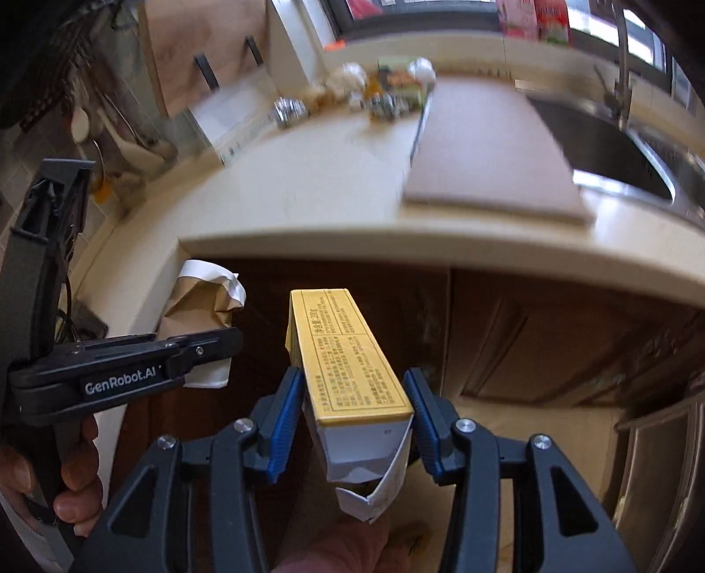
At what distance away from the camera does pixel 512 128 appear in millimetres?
230

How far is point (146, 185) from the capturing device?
480 millimetres

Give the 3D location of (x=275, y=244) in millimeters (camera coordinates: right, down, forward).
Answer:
(-77, -57, 254)

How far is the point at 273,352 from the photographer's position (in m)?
0.595

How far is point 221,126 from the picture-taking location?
1.272ft

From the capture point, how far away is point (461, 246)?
18.8cm

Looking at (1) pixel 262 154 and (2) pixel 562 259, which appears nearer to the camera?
(2) pixel 562 259

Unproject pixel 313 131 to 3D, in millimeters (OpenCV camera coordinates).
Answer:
(-62, -268, 361)

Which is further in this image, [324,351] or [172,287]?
[172,287]

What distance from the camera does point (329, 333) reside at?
0.138 metres

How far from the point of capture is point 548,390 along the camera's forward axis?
48.5 centimetres

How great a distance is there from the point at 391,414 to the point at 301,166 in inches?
11.99

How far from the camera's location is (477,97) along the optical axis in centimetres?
29.7

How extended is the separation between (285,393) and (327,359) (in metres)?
0.029

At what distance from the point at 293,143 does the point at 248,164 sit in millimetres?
78

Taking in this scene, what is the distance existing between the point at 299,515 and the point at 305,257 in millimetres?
907
